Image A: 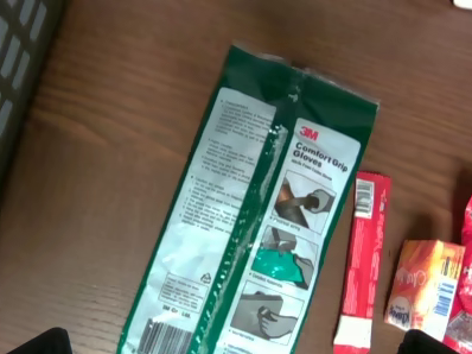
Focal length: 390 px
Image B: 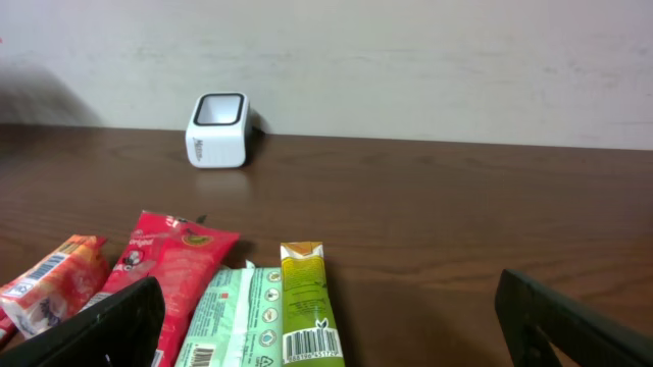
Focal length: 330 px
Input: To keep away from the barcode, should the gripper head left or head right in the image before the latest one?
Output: right
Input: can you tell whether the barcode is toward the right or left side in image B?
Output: left
